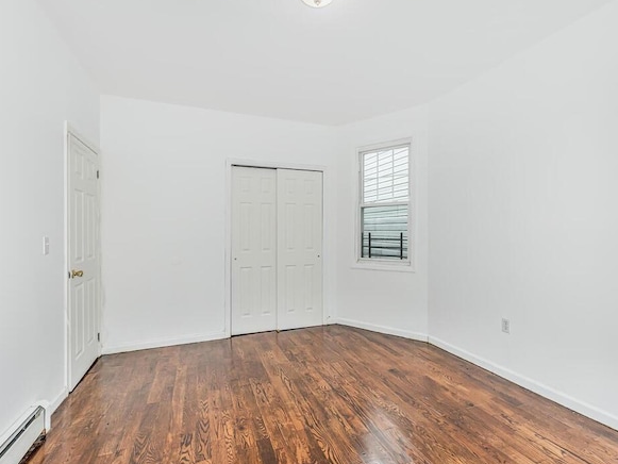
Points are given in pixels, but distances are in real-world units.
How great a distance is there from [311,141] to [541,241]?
276 cm

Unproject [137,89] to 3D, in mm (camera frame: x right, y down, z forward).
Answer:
(-1635, -1358, 3248)

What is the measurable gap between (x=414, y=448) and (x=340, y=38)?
8.85 feet

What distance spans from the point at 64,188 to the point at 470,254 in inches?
133

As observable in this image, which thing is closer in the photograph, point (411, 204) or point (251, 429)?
point (251, 429)

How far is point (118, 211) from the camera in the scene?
133 inches

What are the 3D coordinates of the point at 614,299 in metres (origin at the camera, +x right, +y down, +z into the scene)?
(1.89, 0.42, 1.96)

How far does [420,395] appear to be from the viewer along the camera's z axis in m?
2.37

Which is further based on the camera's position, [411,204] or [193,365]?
[411,204]

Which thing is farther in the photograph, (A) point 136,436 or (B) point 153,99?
(B) point 153,99

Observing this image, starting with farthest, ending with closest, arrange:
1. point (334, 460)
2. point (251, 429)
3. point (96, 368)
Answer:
point (96, 368), point (251, 429), point (334, 460)

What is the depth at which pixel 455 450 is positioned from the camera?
1.75 m

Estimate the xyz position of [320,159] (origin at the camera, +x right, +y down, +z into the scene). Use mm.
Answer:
(156, -933, 4243)

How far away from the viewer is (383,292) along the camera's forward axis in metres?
3.88

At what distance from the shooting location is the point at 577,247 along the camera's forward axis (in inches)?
85.3

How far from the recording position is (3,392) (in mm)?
1682

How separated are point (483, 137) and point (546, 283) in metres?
1.36

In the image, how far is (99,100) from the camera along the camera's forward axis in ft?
10.9

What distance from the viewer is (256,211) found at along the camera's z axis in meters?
3.98

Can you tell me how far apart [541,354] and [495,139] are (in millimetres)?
1776

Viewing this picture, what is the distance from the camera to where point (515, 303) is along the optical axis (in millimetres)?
2598

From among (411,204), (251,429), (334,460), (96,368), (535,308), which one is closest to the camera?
(334,460)

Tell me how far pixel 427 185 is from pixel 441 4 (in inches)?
72.7
